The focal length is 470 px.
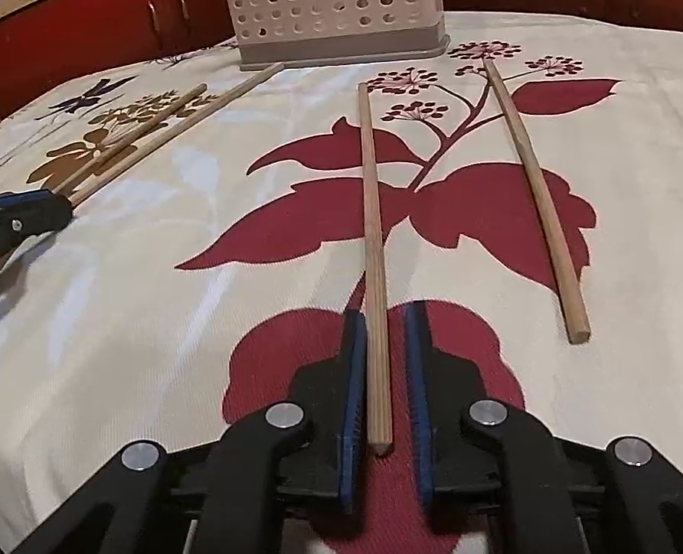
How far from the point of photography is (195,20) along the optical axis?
0.84m

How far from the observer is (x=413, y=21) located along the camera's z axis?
0.31 m

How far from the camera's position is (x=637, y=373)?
0.345ft

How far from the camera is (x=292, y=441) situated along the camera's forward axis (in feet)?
0.25

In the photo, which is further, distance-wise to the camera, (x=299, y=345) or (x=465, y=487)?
(x=299, y=345)

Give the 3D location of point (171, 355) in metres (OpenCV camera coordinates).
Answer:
(-0.055, 0.026, 0.144)

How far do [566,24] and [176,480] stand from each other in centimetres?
47.8

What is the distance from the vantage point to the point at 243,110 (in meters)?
0.31

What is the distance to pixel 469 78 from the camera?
0.28 meters

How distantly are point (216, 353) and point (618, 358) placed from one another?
117 millimetres

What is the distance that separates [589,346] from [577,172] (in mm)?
95

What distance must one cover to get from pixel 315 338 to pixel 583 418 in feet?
0.26

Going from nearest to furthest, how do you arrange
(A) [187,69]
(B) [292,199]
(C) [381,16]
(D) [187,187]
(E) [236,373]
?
(E) [236,373]
(B) [292,199]
(D) [187,187]
(C) [381,16]
(A) [187,69]

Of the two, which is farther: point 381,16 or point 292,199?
point 381,16

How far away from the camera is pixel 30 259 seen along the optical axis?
8.21 inches

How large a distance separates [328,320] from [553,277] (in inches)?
2.85

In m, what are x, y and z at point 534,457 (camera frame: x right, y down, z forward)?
(0.029, 0.029, 0.064)

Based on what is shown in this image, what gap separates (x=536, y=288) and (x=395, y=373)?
5.2 centimetres

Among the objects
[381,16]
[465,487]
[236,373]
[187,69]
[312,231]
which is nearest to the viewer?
[465,487]

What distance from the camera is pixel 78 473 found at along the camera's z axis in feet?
0.37

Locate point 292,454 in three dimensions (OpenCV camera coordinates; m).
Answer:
(-0.009, 0.031, 0.077)

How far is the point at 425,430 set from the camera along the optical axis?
0.255ft

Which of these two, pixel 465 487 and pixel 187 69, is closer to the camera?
pixel 465 487
